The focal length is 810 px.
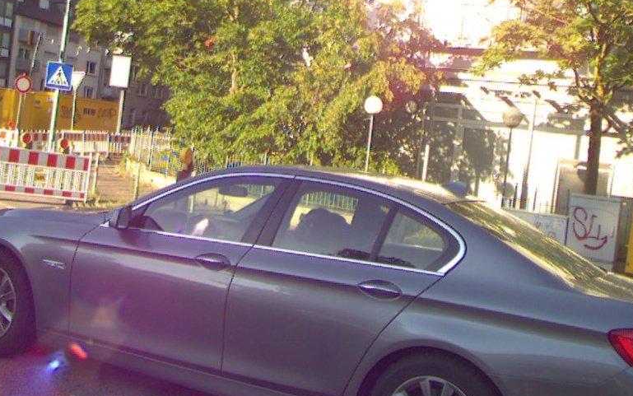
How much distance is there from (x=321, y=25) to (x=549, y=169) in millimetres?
6341

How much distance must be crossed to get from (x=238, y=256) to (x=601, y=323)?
6.05 feet

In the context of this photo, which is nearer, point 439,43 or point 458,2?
point 439,43

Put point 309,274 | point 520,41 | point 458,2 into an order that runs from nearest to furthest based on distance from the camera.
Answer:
point 309,274 → point 520,41 → point 458,2

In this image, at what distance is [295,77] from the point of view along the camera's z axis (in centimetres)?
1879

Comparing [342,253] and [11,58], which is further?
[11,58]

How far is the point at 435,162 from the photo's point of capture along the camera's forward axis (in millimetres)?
20544

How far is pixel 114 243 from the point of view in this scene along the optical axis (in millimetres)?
4717

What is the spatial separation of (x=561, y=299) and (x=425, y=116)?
56.2ft

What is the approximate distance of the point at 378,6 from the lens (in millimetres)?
21182

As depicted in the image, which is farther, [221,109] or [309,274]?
[221,109]

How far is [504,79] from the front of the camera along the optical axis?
19.7m

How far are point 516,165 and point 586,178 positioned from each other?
2927 millimetres

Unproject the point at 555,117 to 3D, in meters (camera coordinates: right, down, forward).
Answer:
(5.54, -1.83, 19.33)

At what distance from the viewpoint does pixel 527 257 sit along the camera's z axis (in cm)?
417

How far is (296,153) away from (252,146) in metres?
1.01

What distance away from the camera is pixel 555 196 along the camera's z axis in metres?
17.1

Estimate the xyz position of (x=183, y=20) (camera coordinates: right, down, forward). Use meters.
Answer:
(-3.53, -4.56, 21.17)

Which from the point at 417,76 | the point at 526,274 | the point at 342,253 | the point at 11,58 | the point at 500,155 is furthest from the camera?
the point at 11,58

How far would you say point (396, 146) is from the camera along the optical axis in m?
20.9

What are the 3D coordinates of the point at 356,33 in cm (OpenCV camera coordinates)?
(86, -352, 1789)

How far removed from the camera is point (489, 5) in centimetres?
1608

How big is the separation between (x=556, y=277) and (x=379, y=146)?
48.0ft
